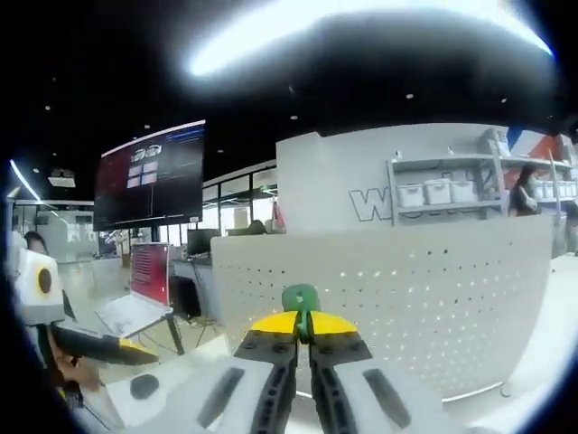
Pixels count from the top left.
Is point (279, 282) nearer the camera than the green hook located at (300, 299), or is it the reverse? the green hook located at (300, 299)
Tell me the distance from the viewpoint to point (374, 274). 25.3 centimetres
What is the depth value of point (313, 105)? 220.3 centimetres
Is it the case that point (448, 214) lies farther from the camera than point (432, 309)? yes
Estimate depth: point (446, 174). 206.9 centimetres
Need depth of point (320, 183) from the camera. 282.1 centimetres
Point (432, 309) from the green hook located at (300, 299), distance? 22.9 centimetres
